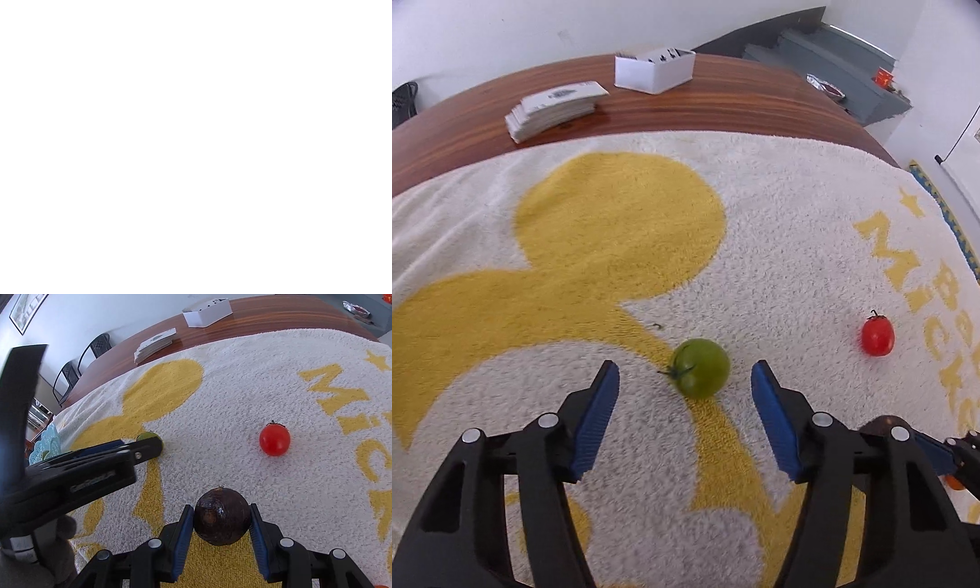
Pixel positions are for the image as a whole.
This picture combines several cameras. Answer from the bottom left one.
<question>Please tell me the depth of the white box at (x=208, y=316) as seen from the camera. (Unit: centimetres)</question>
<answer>31.0 centimetres</answer>
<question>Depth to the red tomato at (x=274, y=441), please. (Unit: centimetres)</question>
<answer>13.7 centimetres</answer>
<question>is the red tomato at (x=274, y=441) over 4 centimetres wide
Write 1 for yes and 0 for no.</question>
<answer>0</answer>
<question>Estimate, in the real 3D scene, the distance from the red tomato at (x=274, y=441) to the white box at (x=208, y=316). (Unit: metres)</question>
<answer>0.374 metres</answer>
